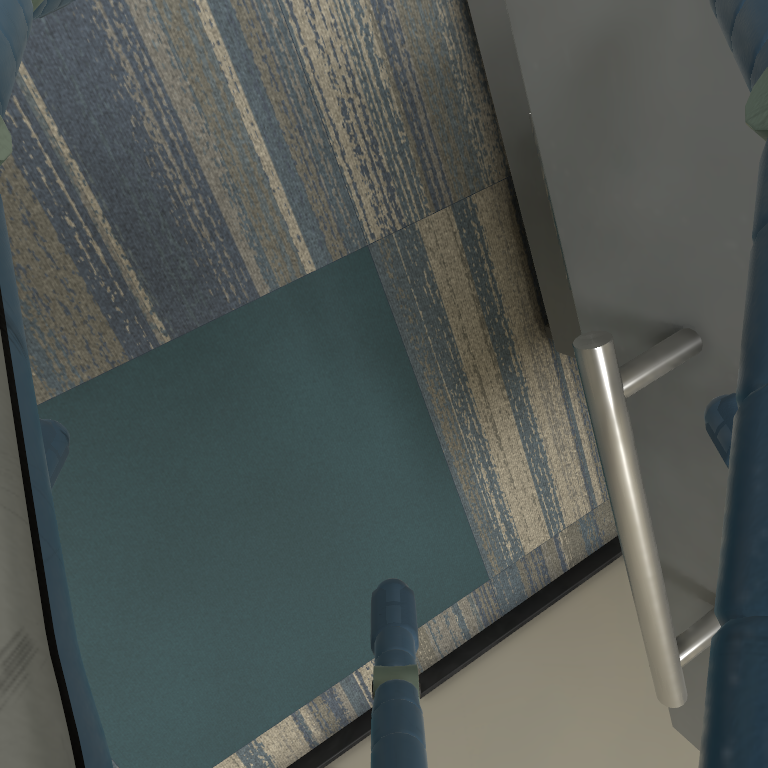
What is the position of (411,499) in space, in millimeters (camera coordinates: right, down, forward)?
(34, 144, 838)

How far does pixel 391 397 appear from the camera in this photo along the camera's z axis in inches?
30.89

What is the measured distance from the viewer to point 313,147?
0.67 metres

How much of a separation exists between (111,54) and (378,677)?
0.57 metres

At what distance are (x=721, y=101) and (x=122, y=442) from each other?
0.62 metres

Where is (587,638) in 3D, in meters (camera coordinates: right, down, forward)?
(0.271, 0.339, 0.896)

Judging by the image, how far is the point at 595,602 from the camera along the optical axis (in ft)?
3.09

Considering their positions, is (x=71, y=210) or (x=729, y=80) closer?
(x=729, y=80)

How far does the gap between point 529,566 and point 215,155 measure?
2.246 ft

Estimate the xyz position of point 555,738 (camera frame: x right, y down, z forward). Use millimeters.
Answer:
(202, 418, 794)

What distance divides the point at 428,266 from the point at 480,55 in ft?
0.74

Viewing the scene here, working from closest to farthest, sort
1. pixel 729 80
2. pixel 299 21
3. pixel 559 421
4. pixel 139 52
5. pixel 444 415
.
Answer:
pixel 729 80
pixel 139 52
pixel 299 21
pixel 444 415
pixel 559 421

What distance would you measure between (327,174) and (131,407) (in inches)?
11.91

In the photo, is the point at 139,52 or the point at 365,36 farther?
the point at 365,36

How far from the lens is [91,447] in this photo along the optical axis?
2.148ft

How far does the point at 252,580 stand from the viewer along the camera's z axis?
77.3 cm

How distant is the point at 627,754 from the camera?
0.75 metres

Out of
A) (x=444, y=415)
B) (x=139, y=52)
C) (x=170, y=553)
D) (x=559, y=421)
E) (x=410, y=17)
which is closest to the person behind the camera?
(x=139, y=52)

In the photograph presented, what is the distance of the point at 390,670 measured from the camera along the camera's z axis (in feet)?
0.62

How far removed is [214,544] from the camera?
740mm

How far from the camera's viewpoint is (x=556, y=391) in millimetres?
891

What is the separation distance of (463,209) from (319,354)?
23.0 cm

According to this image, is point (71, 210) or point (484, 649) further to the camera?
point (484, 649)
